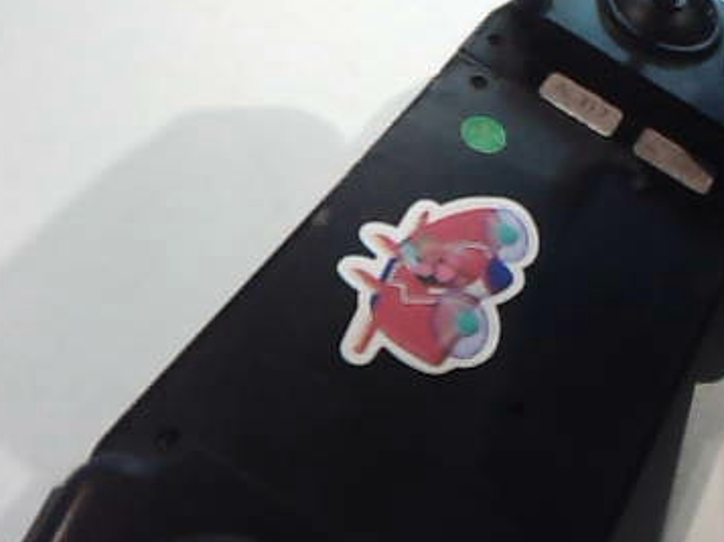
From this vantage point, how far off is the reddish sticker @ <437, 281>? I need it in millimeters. It's 171 millimeters away.
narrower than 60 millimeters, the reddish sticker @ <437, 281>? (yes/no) Yes
